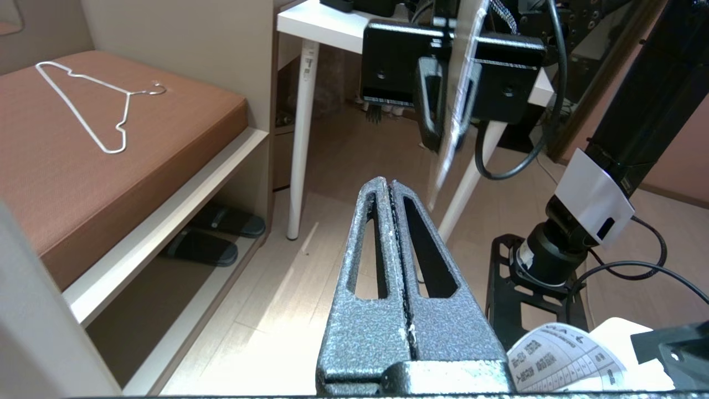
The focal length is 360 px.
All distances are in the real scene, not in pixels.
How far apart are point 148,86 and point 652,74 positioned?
3.062 feet

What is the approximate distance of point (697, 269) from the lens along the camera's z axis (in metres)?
1.670

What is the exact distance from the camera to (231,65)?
87.0 centimetres

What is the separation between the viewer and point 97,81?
2.641 feet

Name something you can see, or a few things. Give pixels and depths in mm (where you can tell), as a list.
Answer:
- thin white wire hanger (94, 102)
- brown cushioned bench (83, 143): 644 mm
- white tabletop (322, 24): 774 mm

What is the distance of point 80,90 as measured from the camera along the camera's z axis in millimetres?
766

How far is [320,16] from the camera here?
0.814m

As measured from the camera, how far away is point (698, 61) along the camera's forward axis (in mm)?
345

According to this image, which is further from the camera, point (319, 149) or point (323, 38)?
point (319, 149)

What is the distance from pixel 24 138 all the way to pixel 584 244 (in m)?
0.933

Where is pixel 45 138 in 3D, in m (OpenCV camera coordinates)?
(-0.549, -0.126, 0.633)

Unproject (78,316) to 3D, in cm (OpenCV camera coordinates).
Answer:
(-40.1, 15.6, 52.0)

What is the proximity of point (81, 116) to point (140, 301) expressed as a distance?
19.00 inches

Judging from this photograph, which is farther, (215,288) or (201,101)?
(215,288)

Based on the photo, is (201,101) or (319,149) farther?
(319,149)

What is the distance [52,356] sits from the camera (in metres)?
0.350

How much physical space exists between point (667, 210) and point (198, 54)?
2.475m

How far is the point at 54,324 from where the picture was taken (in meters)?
0.340
